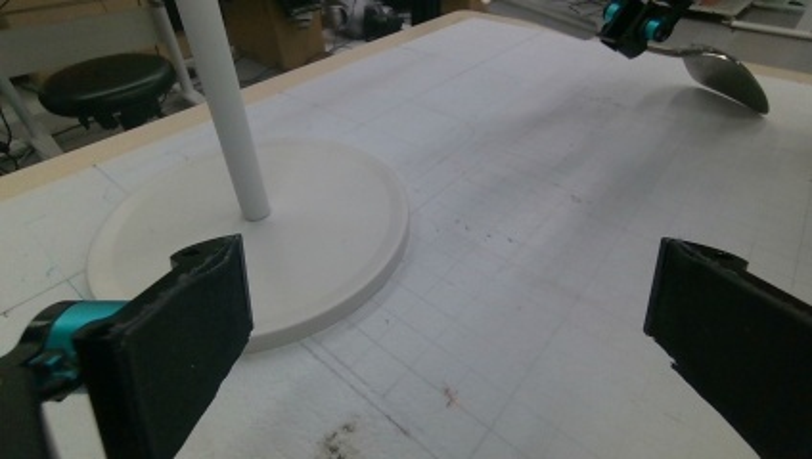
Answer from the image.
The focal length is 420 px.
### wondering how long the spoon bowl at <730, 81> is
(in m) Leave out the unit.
0.089

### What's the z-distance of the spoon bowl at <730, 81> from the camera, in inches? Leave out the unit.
16.6

